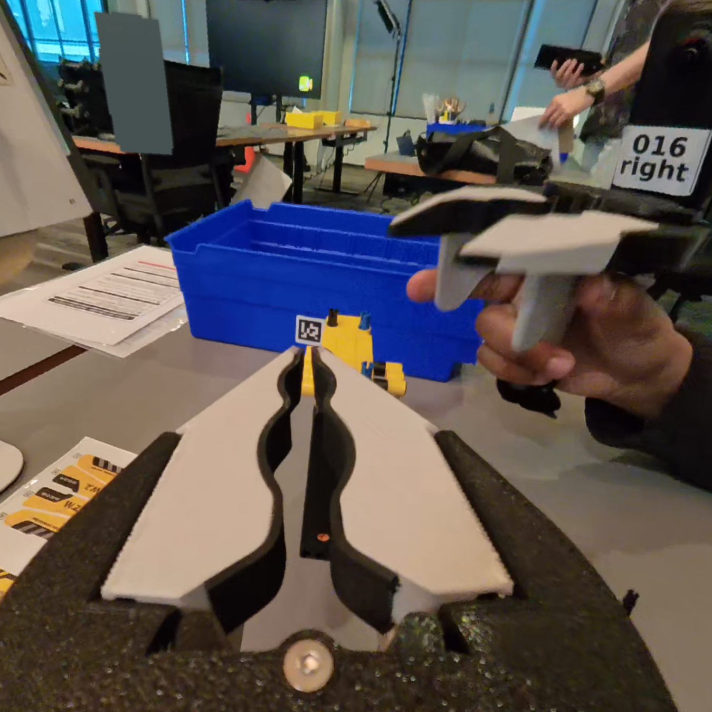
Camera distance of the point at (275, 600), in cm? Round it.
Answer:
The camera is 21 cm from the point at (275, 600).
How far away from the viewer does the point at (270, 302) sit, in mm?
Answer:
Looks like 397 mm.
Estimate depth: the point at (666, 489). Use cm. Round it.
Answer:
It's 33 cm away.
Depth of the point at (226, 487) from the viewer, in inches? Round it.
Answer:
Roughly 3 in from the viewpoint.
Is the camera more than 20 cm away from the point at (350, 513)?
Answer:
No
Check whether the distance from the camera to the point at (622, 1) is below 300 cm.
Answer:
No
